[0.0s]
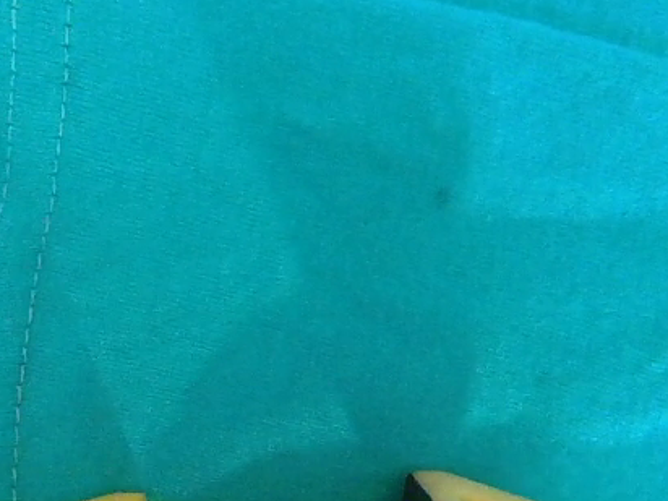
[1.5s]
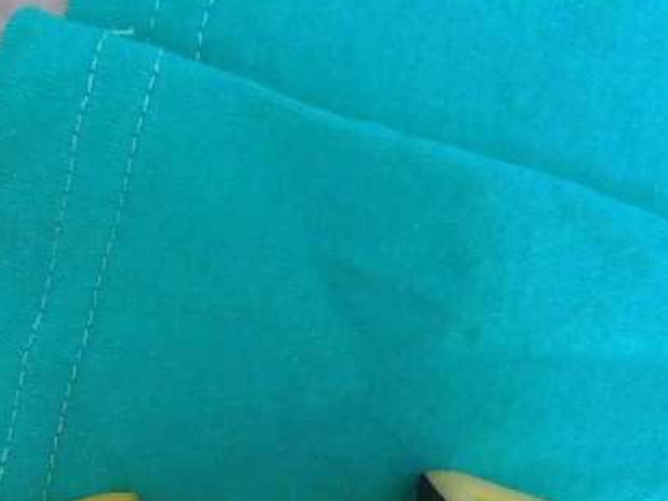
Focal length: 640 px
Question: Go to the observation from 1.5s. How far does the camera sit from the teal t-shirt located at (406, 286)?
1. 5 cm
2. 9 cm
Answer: 2

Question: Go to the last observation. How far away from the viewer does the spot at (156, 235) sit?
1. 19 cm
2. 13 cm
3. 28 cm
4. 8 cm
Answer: 4

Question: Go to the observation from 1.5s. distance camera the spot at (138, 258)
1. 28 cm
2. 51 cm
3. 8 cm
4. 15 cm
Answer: 3

